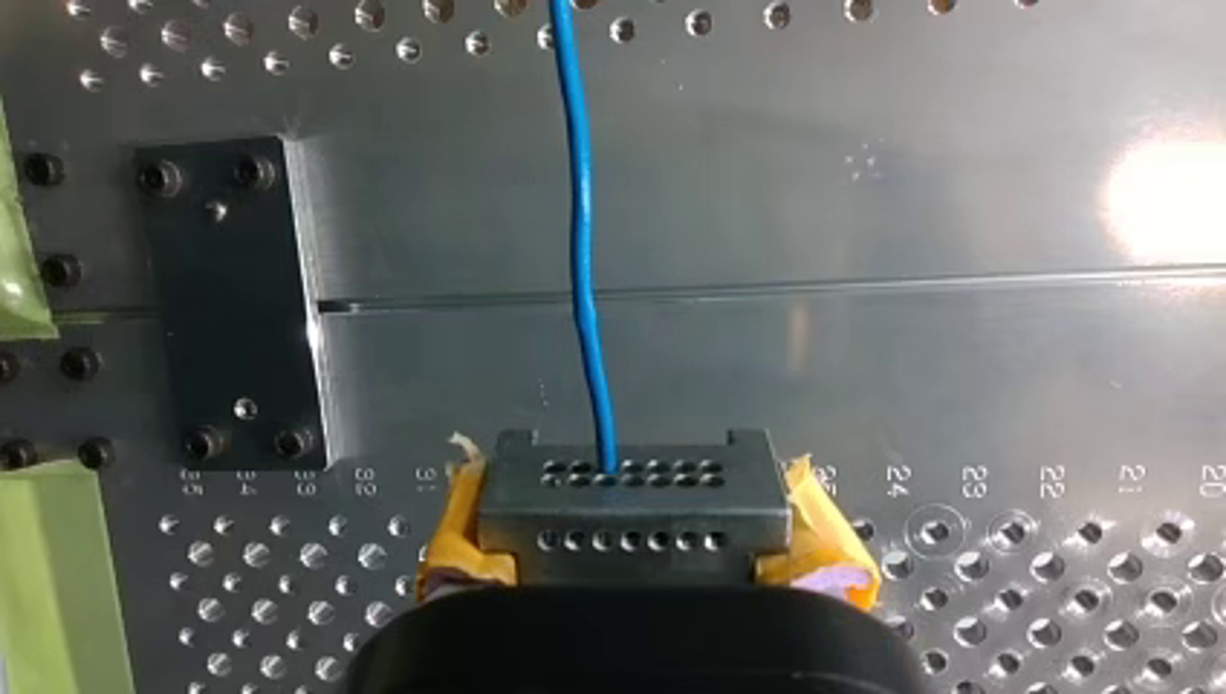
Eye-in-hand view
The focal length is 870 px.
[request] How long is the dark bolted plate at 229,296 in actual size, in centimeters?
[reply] 9.9 cm
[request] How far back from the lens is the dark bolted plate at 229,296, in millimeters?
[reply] 262 mm
